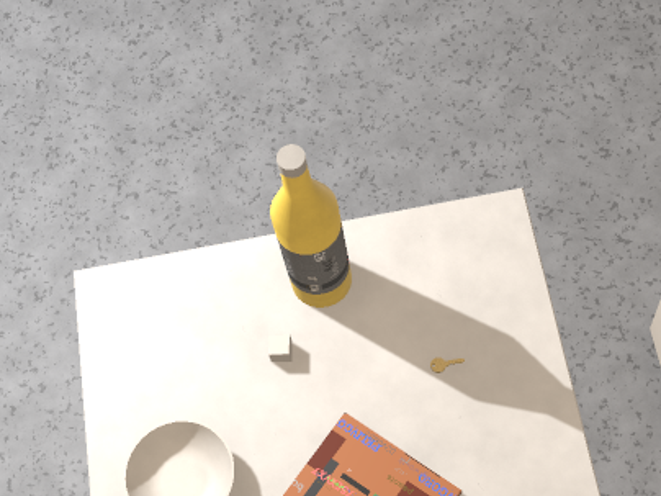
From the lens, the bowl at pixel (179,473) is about 143 cm away.
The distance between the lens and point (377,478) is 139 cm.
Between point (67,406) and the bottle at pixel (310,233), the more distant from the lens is point (67,406).
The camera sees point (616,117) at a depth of 229 cm.
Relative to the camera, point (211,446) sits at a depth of 143 cm.
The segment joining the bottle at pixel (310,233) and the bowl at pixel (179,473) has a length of 33 cm.
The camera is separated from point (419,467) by 139 cm.
